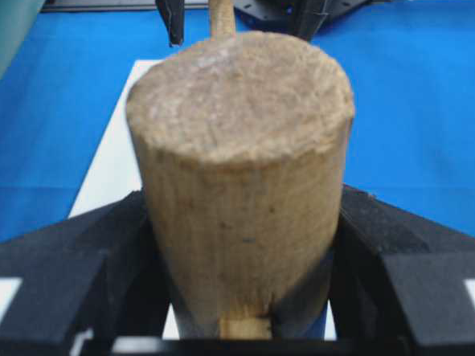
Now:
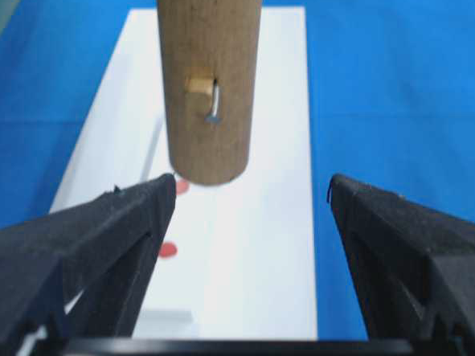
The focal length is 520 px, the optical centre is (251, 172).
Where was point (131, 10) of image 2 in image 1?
[136, 62]
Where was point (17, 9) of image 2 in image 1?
[16, 59]
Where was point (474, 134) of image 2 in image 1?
out of view
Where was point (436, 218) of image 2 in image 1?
on the gripper
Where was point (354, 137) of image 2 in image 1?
hidden
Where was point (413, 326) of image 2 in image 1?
on the gripper
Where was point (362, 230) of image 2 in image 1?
on the gripper
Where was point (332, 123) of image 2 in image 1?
hidden
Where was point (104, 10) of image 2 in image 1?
[107, 61]
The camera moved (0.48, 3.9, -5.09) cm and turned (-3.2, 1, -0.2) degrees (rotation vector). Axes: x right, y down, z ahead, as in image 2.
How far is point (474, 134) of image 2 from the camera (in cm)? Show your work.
Match in image 1: out of view, so can't triangulate
Depth by eye ≈ 49.9 cm
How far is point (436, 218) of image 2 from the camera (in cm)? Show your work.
Match in image 1: it moves with the camera, so can't triangulate
Depth by eye ≈ 11.7 cm
